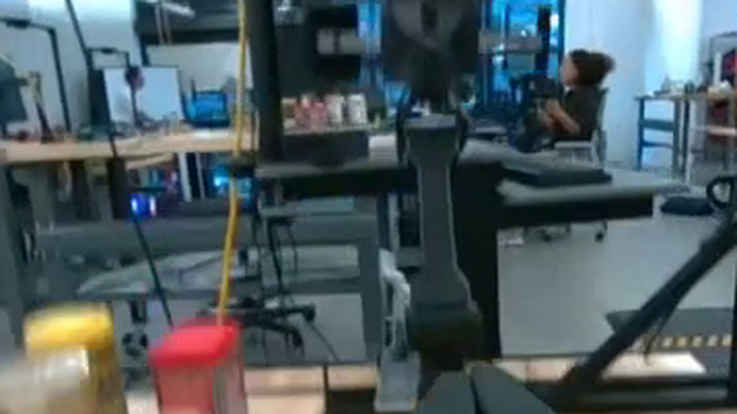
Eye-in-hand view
1. If the tan-lidded jar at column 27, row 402 gets towed away from the middle of the image, which side goes first, right or left?
left
2. In a left-right flipped copy of this image, is the gripper to the left or right of the tan-lidded jar?
left
